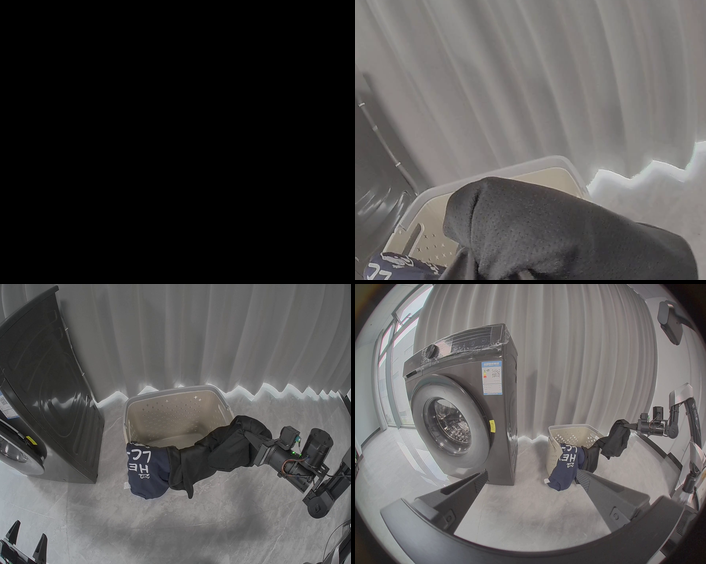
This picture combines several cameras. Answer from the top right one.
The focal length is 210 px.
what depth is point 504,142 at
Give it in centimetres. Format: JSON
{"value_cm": 77}

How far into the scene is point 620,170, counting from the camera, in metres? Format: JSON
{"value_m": 0.76}

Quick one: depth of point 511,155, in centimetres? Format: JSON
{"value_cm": 79}

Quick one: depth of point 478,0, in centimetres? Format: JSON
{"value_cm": 53}

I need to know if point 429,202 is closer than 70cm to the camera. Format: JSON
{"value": true}

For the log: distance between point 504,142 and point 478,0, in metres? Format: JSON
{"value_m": 0.49}

